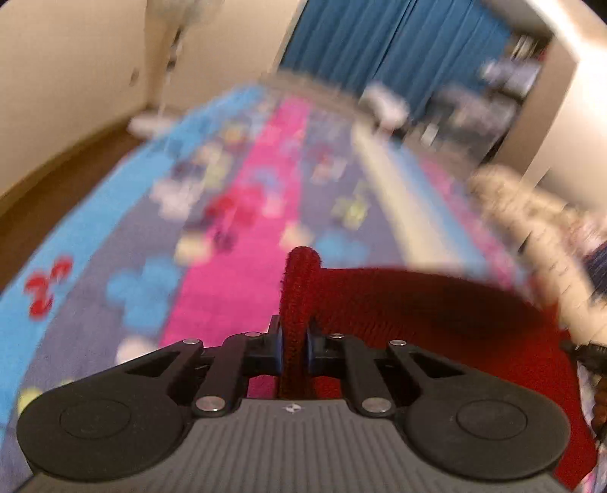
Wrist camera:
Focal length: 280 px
Range to the spot at 498,127? In m, please. Tell me briefly.
Its depth is about 1.64 m.
For this photo, is the spot at 349,91 or the spot at 338,357 closer to the camera? Tell me briefly.
The spot at 338,357 is in front.
How far is the spot at 432,69 from where the picture was taken? In m, please. Tell me briefly.
That's 1.88 m.
Depth order question: does the spot at 184,59 come after the spot at 366,237 going away from the camera? (yes/no)
Yes.
I want to know how far the spot at 166,37 is from the camera. In m, please. Tell me briefly.
Estimated at 1.22 m.
Next, the distance between the spot at 349,91 and the spot at 338,357. In m, please. Tell me briefly.
Roughly 2.50 m.
